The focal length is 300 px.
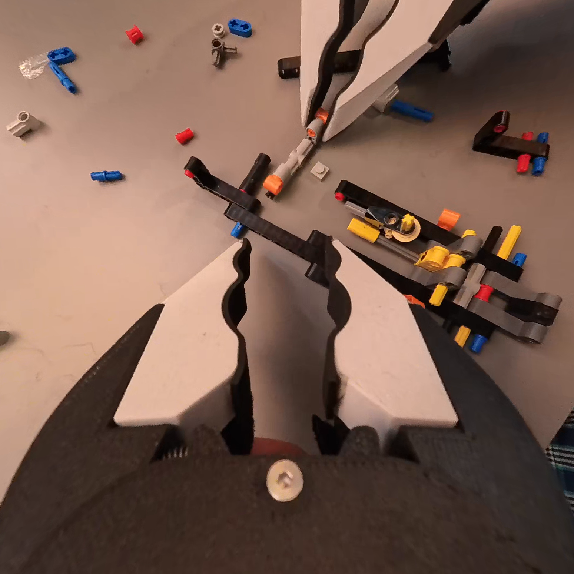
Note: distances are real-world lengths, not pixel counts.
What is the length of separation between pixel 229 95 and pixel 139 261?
0.377 ft

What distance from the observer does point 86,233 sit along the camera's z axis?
0.17 meters

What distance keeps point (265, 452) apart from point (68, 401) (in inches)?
4.33

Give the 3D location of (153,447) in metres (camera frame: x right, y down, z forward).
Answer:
(-0.026, 0.030, 0.059)

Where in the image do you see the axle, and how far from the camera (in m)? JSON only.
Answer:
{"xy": [295, 159], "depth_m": 0.165}

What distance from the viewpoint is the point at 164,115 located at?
17.9cm

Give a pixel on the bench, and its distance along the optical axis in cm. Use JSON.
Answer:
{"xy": [47, 264], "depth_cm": 17.0}

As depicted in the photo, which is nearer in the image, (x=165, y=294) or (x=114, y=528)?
(x=114, y=528)

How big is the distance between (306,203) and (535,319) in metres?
0.12

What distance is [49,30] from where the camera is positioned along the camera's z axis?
0.19m

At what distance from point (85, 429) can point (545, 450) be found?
210 millimetres

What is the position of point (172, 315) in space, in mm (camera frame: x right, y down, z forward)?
(-34, 8, 89)

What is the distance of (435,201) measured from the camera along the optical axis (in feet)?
0.55

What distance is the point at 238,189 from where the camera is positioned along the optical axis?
16.3cm

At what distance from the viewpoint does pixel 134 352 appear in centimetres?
7.8

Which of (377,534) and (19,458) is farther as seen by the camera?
(19,458)

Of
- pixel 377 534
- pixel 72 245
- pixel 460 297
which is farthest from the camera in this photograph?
pixel 72 245

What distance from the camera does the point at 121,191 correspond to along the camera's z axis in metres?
0.17

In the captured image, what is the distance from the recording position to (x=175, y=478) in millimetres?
51
